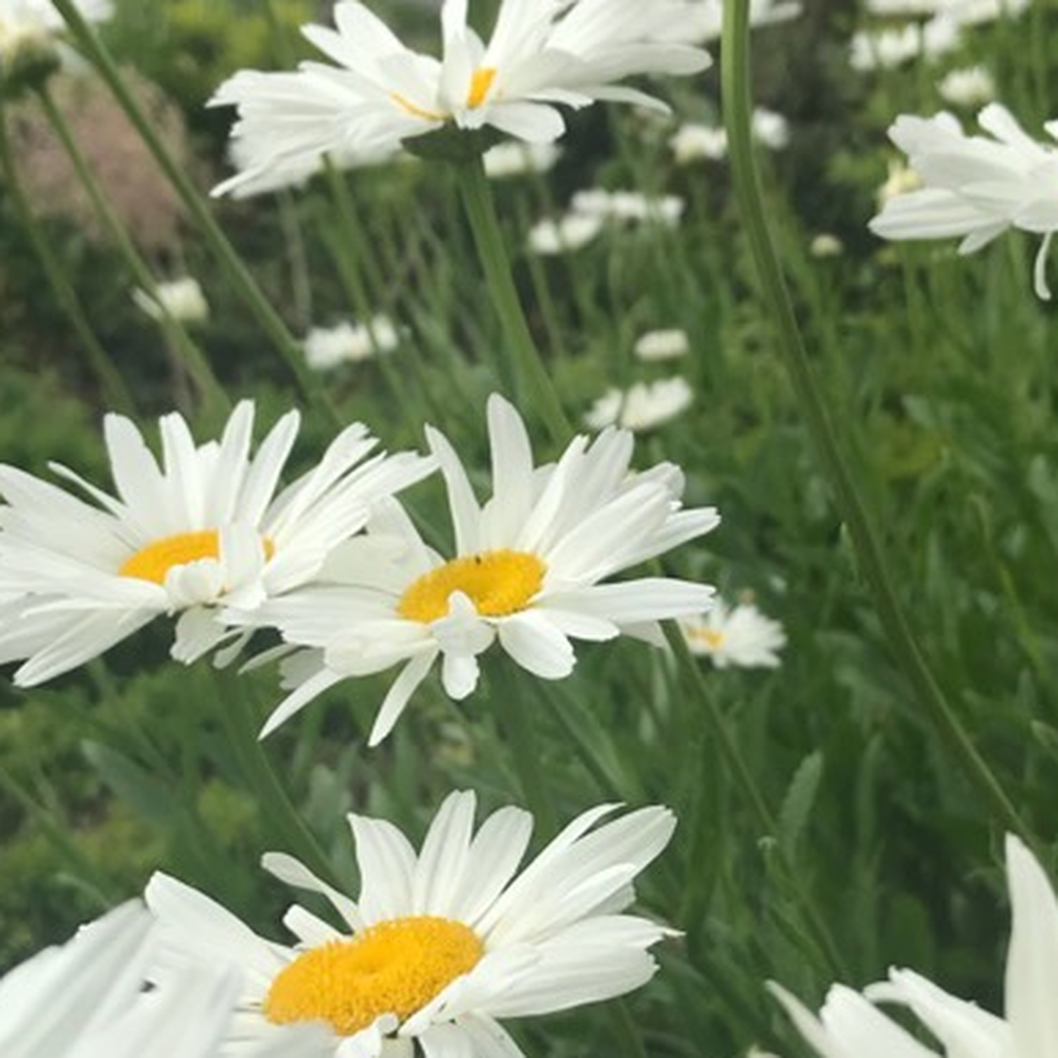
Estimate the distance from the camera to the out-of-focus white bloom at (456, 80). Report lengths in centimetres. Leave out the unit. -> 55.8
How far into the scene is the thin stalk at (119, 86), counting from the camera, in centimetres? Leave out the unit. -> 57.2
